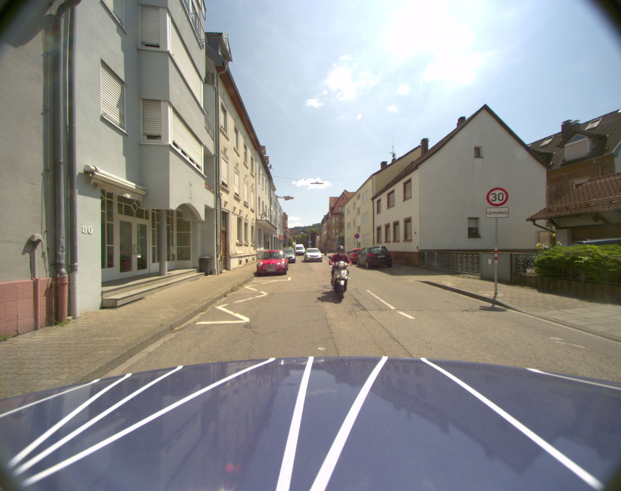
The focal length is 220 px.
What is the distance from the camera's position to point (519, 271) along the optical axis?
817cm

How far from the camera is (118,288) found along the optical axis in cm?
624

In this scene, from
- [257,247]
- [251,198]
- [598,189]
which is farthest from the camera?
[257,247]

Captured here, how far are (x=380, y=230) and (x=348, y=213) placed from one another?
720 inches

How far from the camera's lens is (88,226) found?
4.80 meters

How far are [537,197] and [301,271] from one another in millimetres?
17783

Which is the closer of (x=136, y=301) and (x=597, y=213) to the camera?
(x=136, y=301)

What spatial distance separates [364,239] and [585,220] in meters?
19.6

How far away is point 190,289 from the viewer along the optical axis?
8174 mm

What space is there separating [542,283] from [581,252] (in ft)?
4.31

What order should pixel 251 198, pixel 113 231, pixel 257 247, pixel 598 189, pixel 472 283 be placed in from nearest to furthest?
pixel 113 231, pixel 472 283, pixel 598 189, pixel 251 198, pixel 257 247

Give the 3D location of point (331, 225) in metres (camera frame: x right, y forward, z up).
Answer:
(5.85, 63.80, 6.69)

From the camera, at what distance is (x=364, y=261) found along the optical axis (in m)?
15.8

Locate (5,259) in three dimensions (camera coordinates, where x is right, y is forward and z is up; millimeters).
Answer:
(-4880, 3475, -175)

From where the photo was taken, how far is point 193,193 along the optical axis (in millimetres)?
8297

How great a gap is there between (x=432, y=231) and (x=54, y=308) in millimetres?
17184

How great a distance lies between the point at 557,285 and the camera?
6.66 m

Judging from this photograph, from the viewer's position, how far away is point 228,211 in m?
13.5

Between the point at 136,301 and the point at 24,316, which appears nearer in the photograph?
the point at 24,316

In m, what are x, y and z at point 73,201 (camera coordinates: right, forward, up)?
(-4.87, 4.46, 0.95)

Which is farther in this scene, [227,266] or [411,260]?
[411,260]

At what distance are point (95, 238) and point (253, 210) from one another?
15420 millimetres

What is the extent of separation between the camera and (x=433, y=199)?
1496cm
